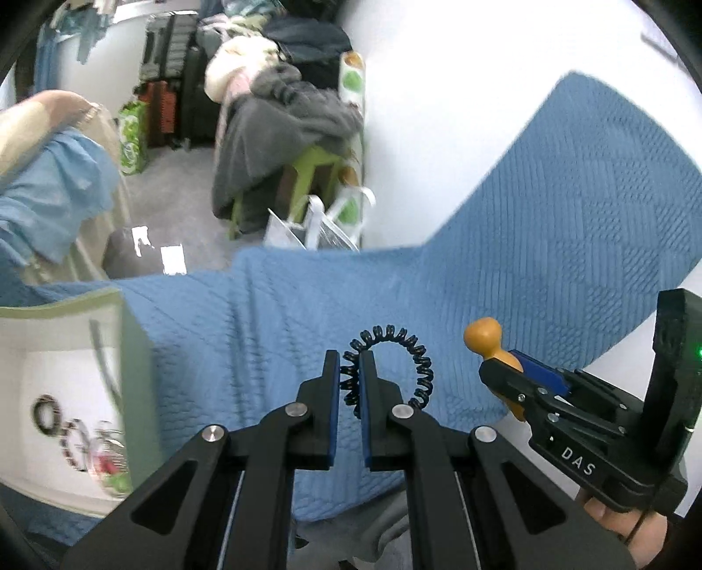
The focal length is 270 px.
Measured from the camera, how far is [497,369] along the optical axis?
0.482 feet

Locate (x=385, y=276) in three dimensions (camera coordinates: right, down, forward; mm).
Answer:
(63, -21, 449)

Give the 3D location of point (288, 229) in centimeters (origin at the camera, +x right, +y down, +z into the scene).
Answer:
(-13.8, -14.0, 60.9)

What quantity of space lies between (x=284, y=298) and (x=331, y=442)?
0.289 meters

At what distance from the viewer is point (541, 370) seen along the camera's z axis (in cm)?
14.9

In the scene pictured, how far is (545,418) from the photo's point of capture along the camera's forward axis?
0.094m

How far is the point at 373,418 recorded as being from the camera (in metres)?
0.078

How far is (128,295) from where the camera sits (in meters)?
0.261

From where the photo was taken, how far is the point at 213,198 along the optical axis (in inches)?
31.87

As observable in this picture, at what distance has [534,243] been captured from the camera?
1.096 ft

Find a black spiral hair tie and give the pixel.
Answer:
[415,364]

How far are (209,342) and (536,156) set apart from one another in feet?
1.723

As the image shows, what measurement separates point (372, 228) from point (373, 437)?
0.827 metres

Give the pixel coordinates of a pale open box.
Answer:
(70,394)

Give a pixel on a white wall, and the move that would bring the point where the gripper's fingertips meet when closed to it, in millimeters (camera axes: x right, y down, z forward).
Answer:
[438,109], offset (228, -483, 408)

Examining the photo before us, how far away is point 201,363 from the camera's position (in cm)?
25.4

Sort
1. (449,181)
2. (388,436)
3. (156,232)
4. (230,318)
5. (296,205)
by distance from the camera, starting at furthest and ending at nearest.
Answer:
(156,232) > (296,205) > (449,181) > (230,318) > (388,436)

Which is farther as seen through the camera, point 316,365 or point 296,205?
point 296,205

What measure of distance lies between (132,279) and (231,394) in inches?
8.32

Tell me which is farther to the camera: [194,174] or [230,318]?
[194,174]
